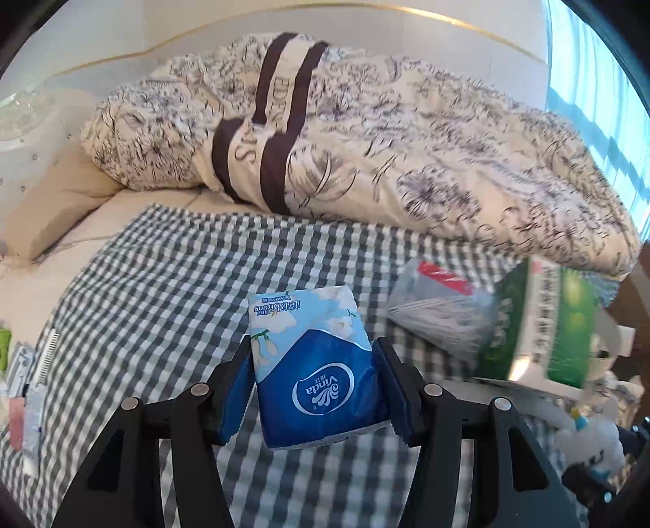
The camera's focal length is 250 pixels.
Operator: Which is at less depth: the surface at <131, 318> or the surface at <451, 252>?
Robot: The surface at <131, 318>, by the look of it.
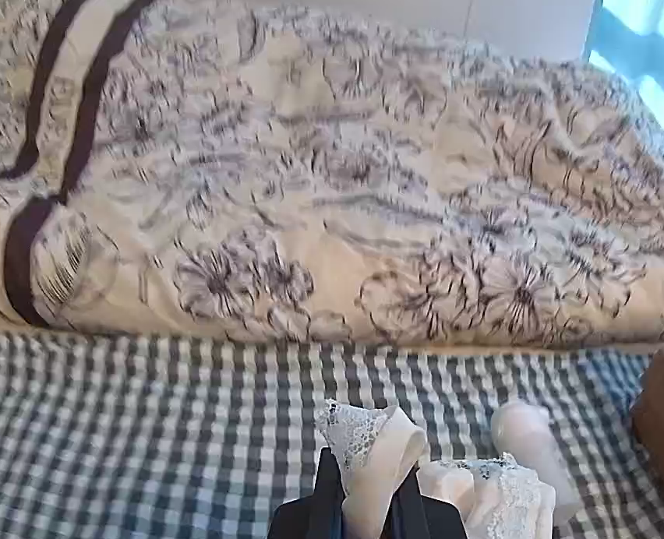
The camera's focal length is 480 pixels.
Operator: Which is at less depth: the surface at <43, 535> or the surface at <26, 70>?
Robot: The surface at <43, 535>, by the look of it.
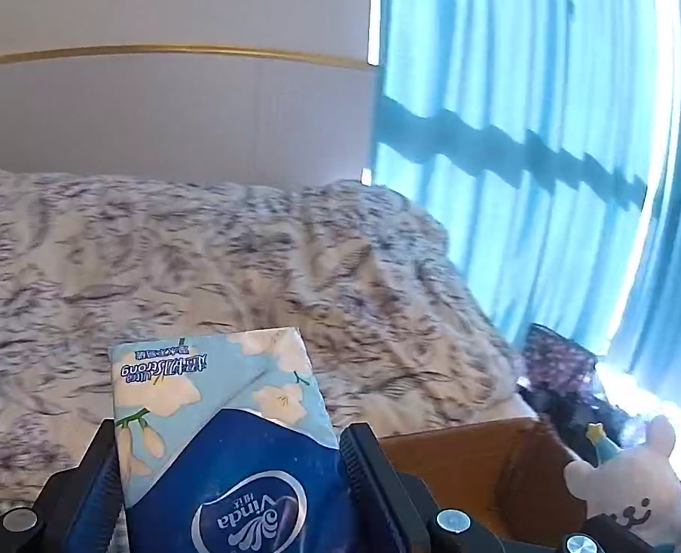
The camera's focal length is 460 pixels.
Operator: Which is at less depth: the surface at <390, 297> or the surface at <398, 489>?
Robot: The surface at <398, 489>, by the look of it.
